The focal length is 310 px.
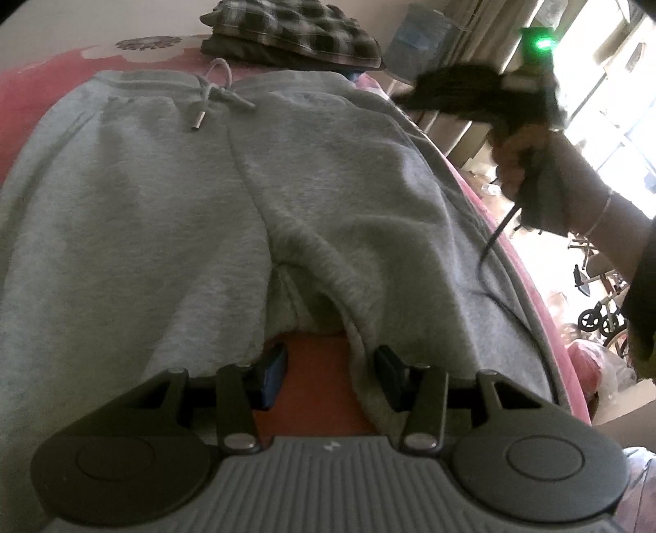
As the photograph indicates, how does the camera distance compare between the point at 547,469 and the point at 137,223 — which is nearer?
the point at 547,469

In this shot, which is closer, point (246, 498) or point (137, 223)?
point (246, 498)

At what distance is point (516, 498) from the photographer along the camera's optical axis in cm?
3.9

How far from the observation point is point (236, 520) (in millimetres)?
39

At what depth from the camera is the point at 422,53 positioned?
1.073 meters

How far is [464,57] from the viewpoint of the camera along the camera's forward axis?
1005 millimetres

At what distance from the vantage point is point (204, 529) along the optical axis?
0.035m

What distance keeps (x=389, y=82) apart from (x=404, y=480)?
155.7 centimetres

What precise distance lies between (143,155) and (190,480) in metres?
0.215

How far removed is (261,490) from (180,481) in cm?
1.8

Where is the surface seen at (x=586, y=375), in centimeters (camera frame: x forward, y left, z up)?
(86.9, -102.9, -37.9)

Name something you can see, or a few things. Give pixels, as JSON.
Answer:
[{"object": "folded black-and-white plaid garment", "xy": [286, 29]}, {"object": "pink floral bed", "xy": [24, 85]}]

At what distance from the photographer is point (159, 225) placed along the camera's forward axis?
0.487 feet

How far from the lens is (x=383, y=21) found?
97.7 centimetres

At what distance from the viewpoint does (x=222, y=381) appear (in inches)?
3.25

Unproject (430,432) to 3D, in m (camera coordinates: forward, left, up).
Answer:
(0.060, -0.022, -0.034)

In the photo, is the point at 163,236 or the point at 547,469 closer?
the point at 547,469

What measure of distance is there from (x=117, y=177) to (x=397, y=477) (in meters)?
0.220
